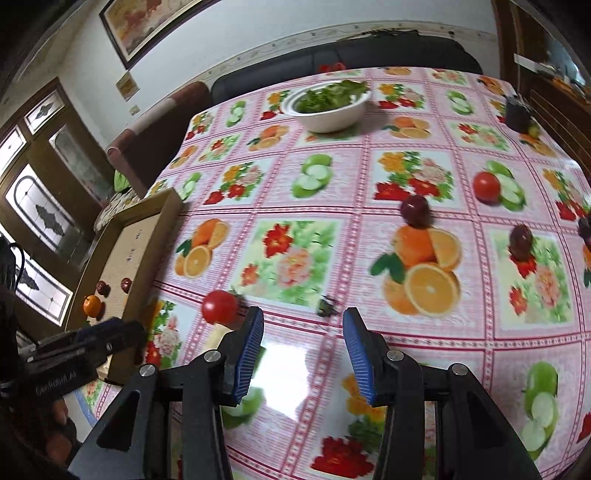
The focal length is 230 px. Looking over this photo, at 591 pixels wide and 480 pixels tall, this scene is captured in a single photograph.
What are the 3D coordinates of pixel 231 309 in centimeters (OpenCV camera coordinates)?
(-5.8, 4.6, 17.8)

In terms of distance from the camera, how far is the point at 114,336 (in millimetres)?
111

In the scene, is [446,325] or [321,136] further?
[321,136]

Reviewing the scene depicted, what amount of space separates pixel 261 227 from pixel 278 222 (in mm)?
20

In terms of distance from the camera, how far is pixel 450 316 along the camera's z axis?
0.451 ft

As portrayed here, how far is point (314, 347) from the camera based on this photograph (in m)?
0.16

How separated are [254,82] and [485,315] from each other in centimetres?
164.5

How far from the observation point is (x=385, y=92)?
13.37 inches

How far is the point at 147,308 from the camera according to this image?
233 mm

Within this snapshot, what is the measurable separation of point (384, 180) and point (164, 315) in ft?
0.95

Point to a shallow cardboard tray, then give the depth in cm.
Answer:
(155,236), 26.3 cm

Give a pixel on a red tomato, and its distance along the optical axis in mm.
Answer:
(218, 306), 175 mm

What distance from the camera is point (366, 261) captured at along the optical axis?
18.7 centimetres

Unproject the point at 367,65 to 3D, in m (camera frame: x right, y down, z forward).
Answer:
(0.372, -1.067, 0.912)

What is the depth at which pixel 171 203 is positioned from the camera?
304 millimetres

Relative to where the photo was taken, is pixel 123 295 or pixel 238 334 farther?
pixel 123 295

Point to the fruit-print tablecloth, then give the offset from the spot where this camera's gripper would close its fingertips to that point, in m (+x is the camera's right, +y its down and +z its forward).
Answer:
[295,251], offset (-0.007, -0.039, 0.086)

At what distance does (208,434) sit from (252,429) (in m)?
0.12

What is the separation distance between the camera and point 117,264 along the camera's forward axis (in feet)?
0.99

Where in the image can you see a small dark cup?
(517, 113)

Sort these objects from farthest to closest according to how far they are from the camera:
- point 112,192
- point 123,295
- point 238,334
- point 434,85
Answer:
point 112,192 → point 434,85 → point 123,295 → point 238,334
